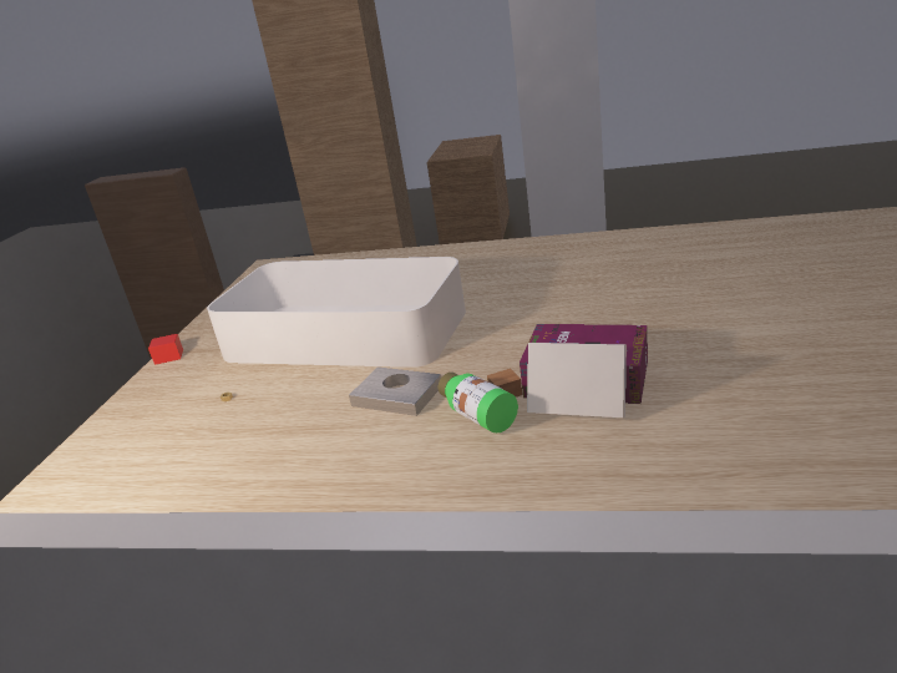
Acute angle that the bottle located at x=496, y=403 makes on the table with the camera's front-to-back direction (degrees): 34°
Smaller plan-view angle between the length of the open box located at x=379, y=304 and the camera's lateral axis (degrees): 17°
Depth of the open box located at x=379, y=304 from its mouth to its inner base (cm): 7.8cm
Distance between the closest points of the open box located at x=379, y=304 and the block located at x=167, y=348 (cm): 6.7cm
